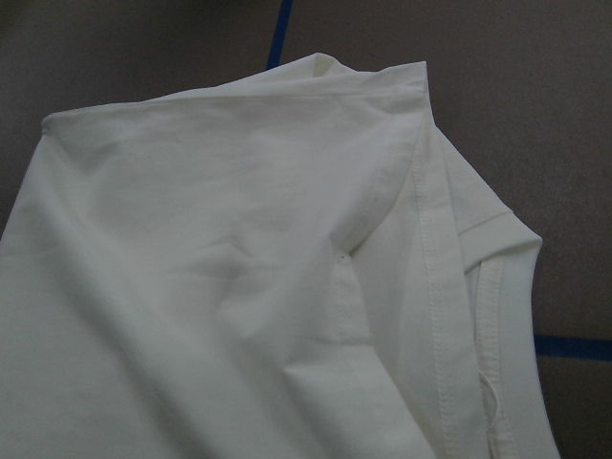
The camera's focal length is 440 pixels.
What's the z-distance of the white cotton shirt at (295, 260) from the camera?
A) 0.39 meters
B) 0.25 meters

B) 0.25 meters

